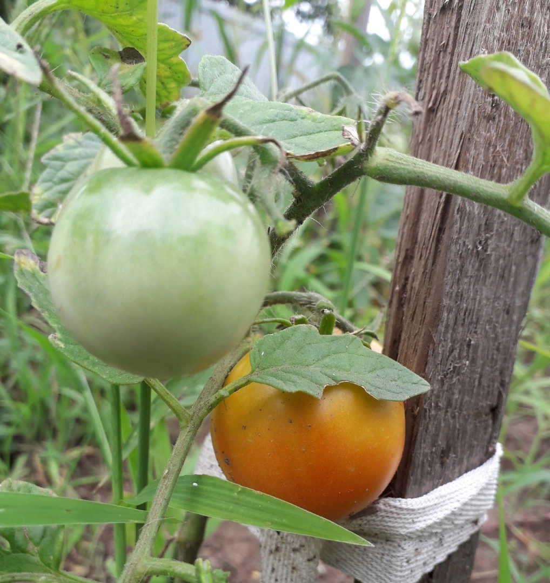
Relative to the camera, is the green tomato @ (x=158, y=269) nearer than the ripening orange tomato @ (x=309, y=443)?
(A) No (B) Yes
B
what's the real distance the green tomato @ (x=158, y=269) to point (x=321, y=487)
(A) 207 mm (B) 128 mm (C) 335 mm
B
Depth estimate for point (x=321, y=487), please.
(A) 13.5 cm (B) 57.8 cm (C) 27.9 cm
C
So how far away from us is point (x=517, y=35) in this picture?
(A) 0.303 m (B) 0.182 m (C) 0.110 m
A
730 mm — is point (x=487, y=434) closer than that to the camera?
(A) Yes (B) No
A
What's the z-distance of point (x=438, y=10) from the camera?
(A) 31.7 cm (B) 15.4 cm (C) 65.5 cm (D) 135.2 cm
A
